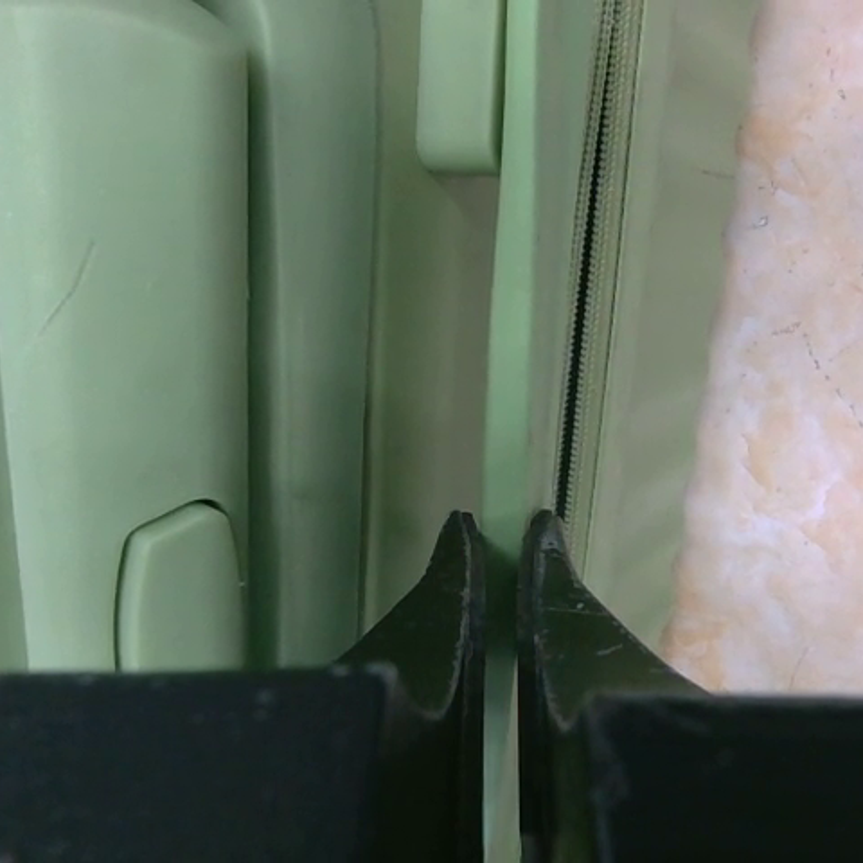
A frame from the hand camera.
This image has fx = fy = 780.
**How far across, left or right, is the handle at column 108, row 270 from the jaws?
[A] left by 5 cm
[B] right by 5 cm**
[A]

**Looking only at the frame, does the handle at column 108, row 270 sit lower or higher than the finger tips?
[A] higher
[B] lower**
[A]

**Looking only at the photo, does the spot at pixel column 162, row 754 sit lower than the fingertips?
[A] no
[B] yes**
[B]

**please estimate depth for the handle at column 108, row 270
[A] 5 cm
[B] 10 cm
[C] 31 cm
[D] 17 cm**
[B]

